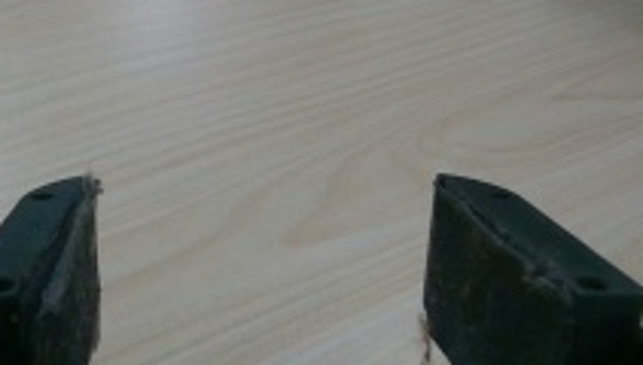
Q1. Camera-to-surface at (257, 71) range in inches? Round it. Say it as you would aloud.
A1. Eleven inches.

Q2. Camera-to-surface at (617, 208) range in inches? Round it. Say it as you would aloud.
A2. Ten inches.

Q3. Camera-to-surface at (227, 336) range in inches? Round it. Say it as you would aloud.
A3. Seven inches.

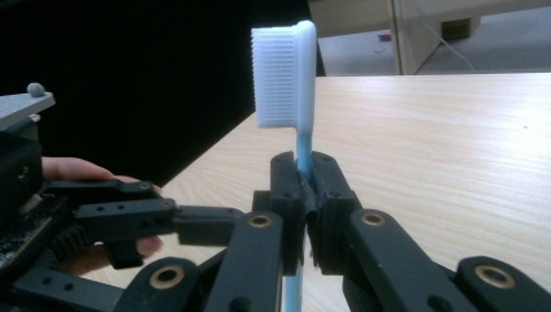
Q4. Camera-to-surface at (321, 144) range in inches? Round it. Say it as you would aloud.
A4. Fifteen inches.

Q5. Camera-to-surface at (173, 148) range in inches? Round it. Say it as you would aloud.
A5. Forty inches.

Q6. Camera-to-surface at (460, 232) range in inches? Round it. Say it as you would aloud.
A6. Nine inches.

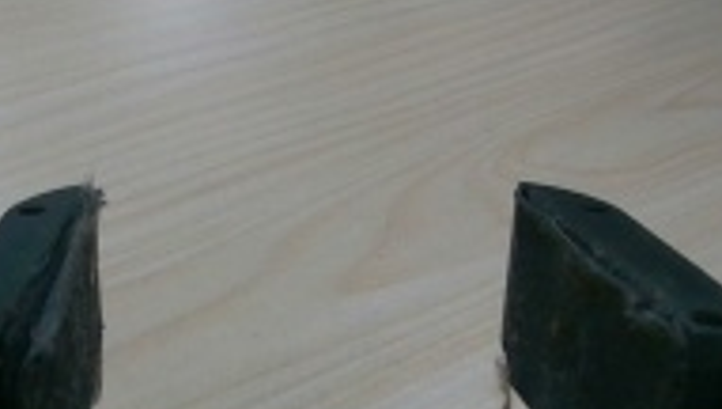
Q7. Camera-to-surface at (534, 149) range in inches? Round it. Say it as you would aloud.
A7. Eleven inches.

Q8. Camera-to-surface at (398, 202) range in inches? Round it. Say it as you would aloud.
A8. Nine inches.

Q9. Camera-to-surface at (406, 32) range in inches? Round it. Say it as you would aloud.
A9. Thirteen inches.

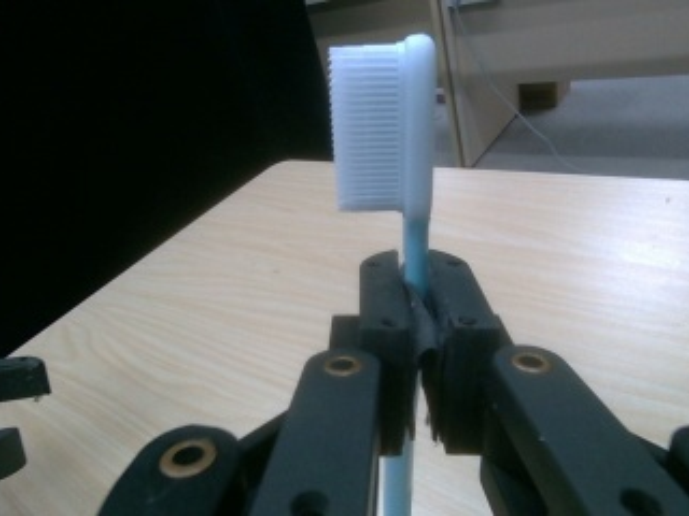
Q10. Camera-to-surface at (289, 97) range in inches? Round it. Say it as you would aloud.
A10. Fifty-nine inches.

Q11. Camera-to-surface at (470, 149) range in inches? Round it. Say it as you would aloud.
A11. Seventy-three inches.

Q12. Camera-to-surface at (214, 50) range in inches? Round it. Say it as you would aloud.
A12. Fifty-five inches.

